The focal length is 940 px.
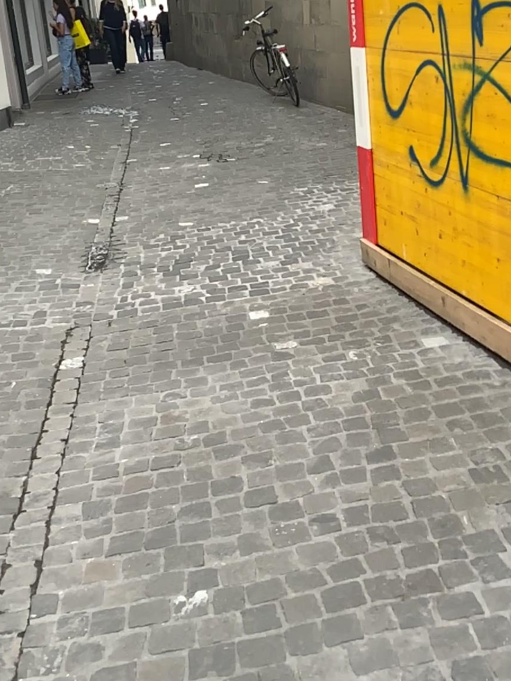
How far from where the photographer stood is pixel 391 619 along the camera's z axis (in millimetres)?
2325

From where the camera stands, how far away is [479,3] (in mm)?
3249

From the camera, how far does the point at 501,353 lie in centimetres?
355

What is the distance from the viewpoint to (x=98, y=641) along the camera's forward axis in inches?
94.8

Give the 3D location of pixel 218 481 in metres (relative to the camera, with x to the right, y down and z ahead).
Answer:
(-0.11, 0.44, 3.04)

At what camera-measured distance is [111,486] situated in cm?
310

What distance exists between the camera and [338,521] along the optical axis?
2.74m

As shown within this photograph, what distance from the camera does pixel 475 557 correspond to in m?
2.50

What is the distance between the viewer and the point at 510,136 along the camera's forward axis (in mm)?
3229

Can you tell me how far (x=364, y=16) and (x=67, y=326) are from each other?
2015 millimetres

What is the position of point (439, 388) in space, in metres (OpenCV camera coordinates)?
(0.68, 0.18, 3.44)

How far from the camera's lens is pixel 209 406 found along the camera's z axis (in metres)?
3.56

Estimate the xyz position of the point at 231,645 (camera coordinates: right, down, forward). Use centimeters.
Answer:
(-5, 72, 232)
